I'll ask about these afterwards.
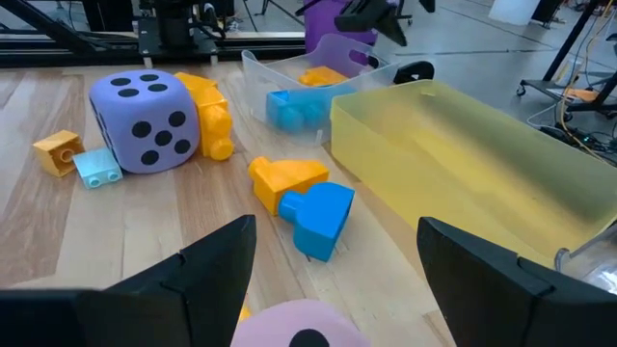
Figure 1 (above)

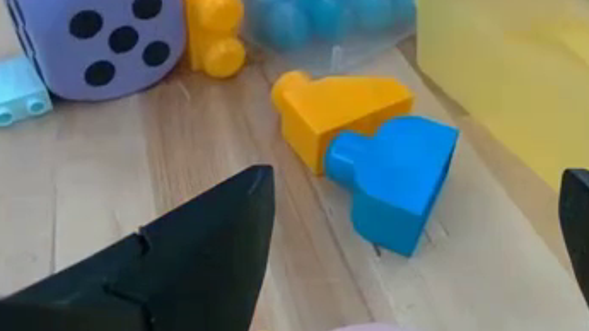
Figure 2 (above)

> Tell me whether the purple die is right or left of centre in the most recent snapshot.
left
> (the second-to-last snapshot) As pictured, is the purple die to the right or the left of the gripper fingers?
left
